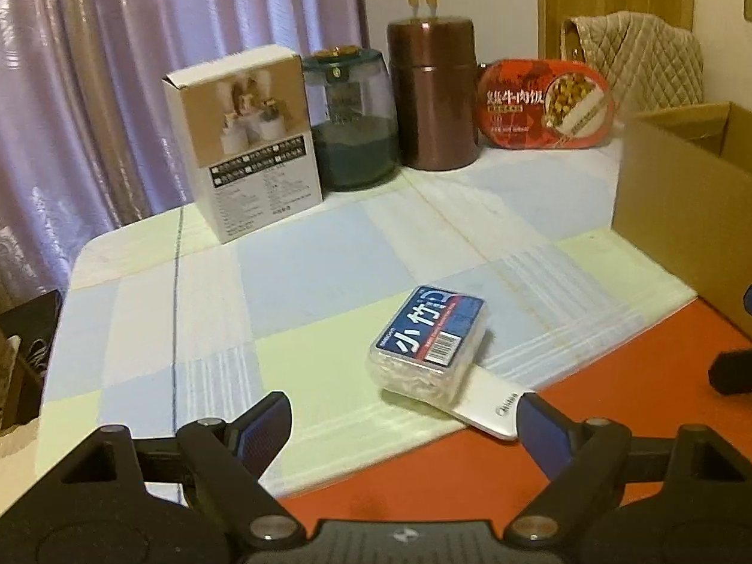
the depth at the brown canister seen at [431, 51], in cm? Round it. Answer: roughly 47 cm
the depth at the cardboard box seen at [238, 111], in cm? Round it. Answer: roughly 40 cm
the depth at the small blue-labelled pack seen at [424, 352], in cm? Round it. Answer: roughly 26 cm
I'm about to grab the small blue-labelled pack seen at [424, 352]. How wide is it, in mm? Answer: roughly 58 mm
